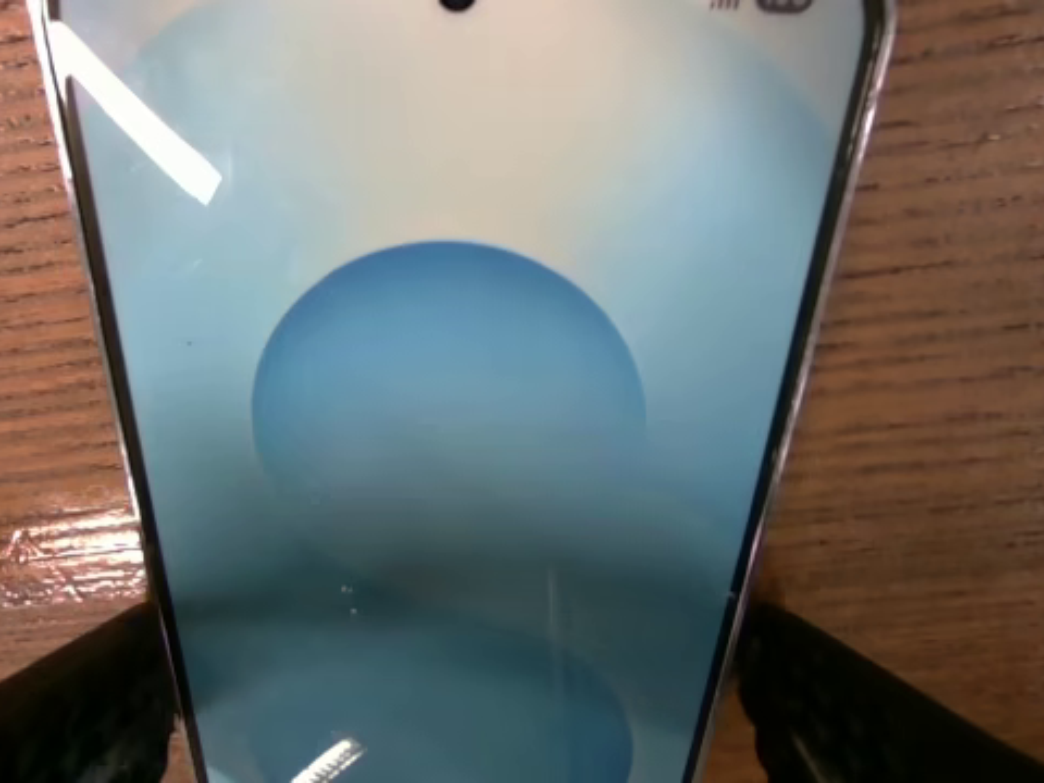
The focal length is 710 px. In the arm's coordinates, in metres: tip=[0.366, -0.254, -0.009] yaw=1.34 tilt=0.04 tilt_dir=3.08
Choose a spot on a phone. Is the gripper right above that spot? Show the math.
Phone: pixel (460, 216)
Going straight down, the gripper lands at: (466, 643)
Offset right in the image ~ -0.001 m
Offset up in the image ~ 0.057 m
Image right, in the arm's axes = (cos(yaw), sin(yaw)) = (cos(1.34), sin(1.34)) = (0.229, 0.973)
Image up, in the arm's axes = (-sin(yaw), cos(yaw)) = (-0.973, 0.229)
Move = offset right * image right + offset up * image up = -0.001 * (0.229, 0.973) + 0.057 * (-0.973, 0.229) = (-0.056, 0.012) m
New position = tip + move = (0.366, -0.254) + (-0.056, 0.012) = (0.310, -0.242) m
Distance to move = sqrt((-0.056)**2 + 0.012**2) = 0.057 m
Lined up (within 0.02 m)? 0.057 >= 0.02, so no
